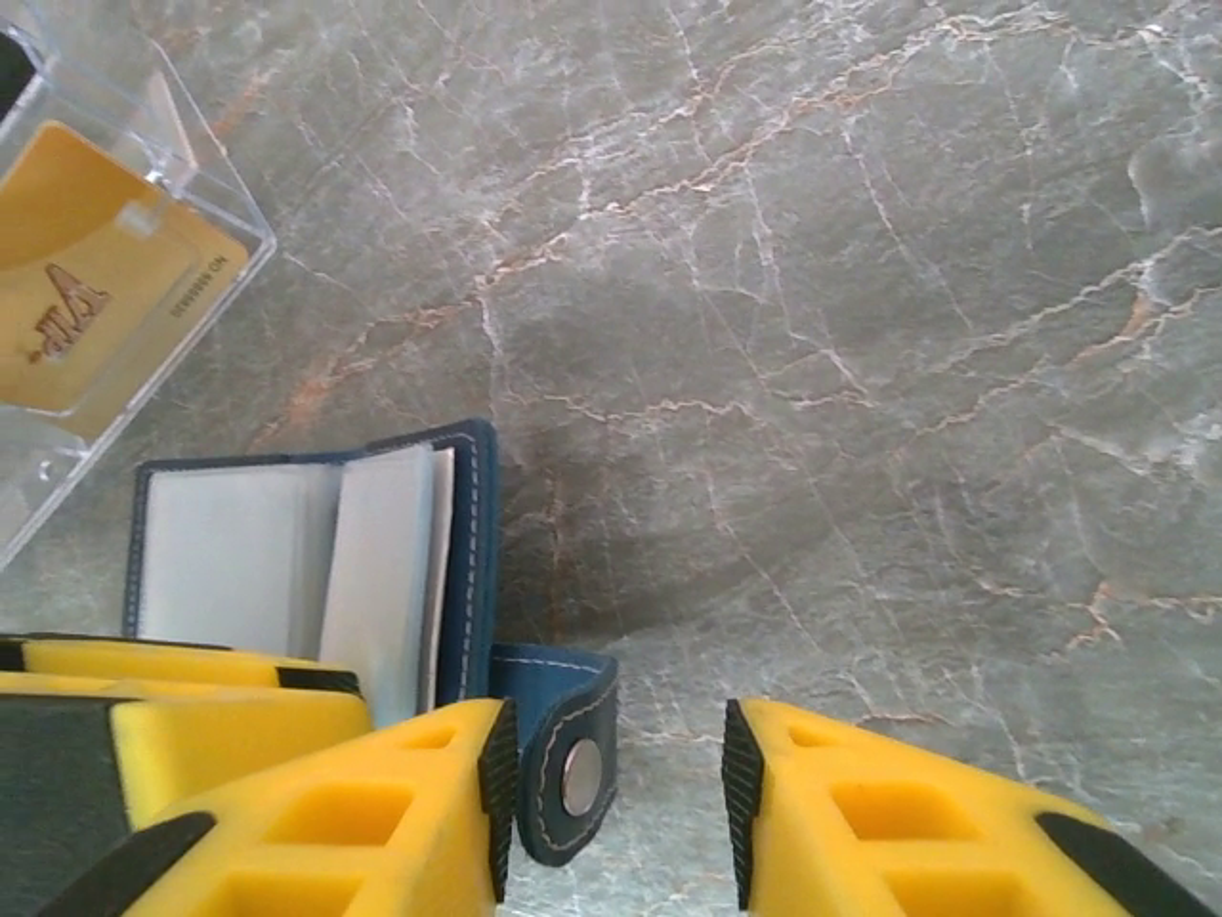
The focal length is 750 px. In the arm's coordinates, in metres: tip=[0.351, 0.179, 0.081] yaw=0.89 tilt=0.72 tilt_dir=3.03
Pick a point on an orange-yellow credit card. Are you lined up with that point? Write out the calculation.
Orange-yellow credit card: pixel (96, 270)
Going straight down, the gripper lands at: (757, 662)
Gap right in the image ≈ -0.176 m
Gap up in the image ≈ 0.101 m
Image right, in the arm's axes = (cos(yaw), sin(yaw)) = (cos(0.89), sin(0.89)) = (0.629, 0.777)
Image up, in the arm's axes = (-sin(yaw), cos(yaw)) = (-0.777, 0.629)
Move = gap right · image right + gap up · image up = -0.176 · (0.629, 0.777) + 0.101 · (-0.777, 0.629) = (-0.189, -0.073) m
New position = tip + move = (0.351, 0.179) + (-0.189, -0.073) = (0.162, 0.106) m
Distance to move = √((-0.189)² + (-0.073)²) = 0.203 m
Lined up (within 0.02 m)? 0.203 ≥ 0.02, so no
